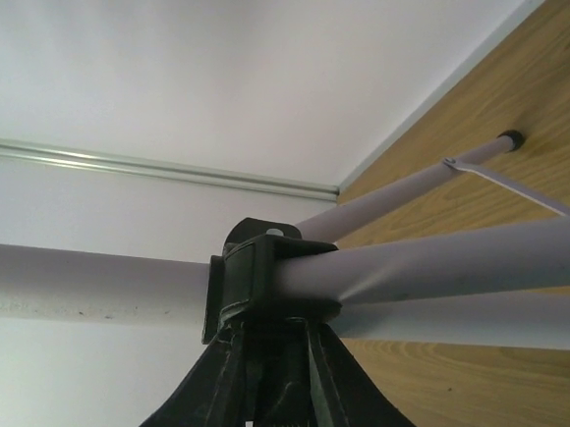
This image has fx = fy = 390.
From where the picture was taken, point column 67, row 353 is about 63.4 cm away.
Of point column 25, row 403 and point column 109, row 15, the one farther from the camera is point column 25, row 403.
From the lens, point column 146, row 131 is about 64.3 cm away.
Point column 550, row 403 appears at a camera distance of 28.7 cm.
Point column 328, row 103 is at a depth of 55.2 cm.
